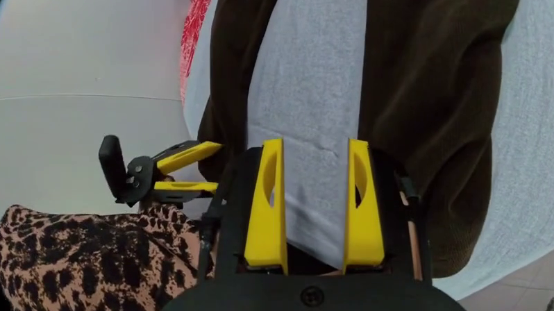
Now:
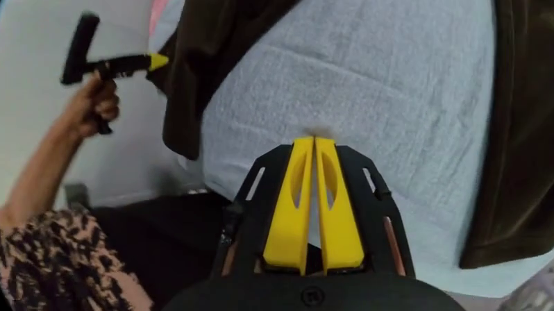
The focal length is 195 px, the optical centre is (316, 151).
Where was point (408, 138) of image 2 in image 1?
[311, 197]
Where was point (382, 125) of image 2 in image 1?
[293, 187]
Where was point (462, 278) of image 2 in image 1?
out of view
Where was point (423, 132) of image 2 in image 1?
[322, 193]
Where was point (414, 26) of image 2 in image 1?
[309, 90]
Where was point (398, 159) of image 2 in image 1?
[307, 213]
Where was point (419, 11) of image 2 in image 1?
[314, 70]
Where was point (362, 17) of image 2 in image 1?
[274, 92]
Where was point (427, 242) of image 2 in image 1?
hidden
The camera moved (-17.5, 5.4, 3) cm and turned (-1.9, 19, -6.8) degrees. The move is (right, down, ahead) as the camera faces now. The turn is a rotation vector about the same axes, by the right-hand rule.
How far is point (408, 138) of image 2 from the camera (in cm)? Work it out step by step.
Match in image 1: (311, 197)
Lens distortion: too large to triangulate
Depth by eye ≈ 18.0 cm
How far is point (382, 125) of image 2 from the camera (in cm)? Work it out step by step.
Match in image 1: (293, 187)
Lens distortion: small
Without the rotation = (293, 187) rotated by (1.9, -19, 6.8) degrees = (218, 176)
Disparity in x = 218 − 382 = -164 px
Pixels from centre = 218 − 316 = -98 px
Depth = (focal length × move right − pixels from centre × move ahead) ÷ disparity = (195 × (-17.5) − (-98) × 3) ÷ (-164) = (-3412.5 − (-294)) ÷ (-164) = -3118.5 ÷ (-164) = 19.0 cm
